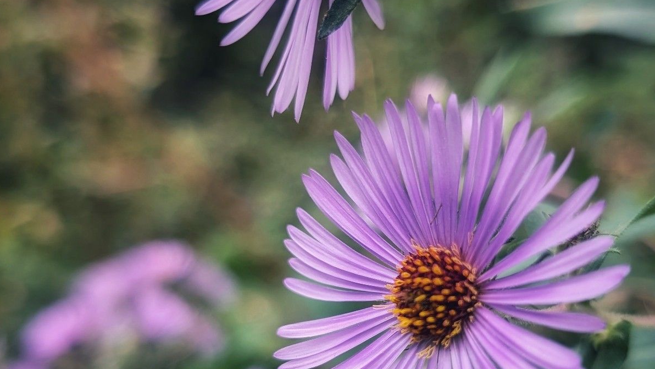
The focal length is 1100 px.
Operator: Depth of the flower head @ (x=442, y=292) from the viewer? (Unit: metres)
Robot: Roughly 0.119 m.
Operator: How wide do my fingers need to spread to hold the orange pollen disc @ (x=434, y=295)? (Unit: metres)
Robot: Roughly 0.010 m.
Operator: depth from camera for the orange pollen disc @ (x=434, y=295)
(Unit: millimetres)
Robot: Roughly 119 mm.
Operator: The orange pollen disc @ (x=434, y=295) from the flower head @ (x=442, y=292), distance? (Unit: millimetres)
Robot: Roughly 1 mm.
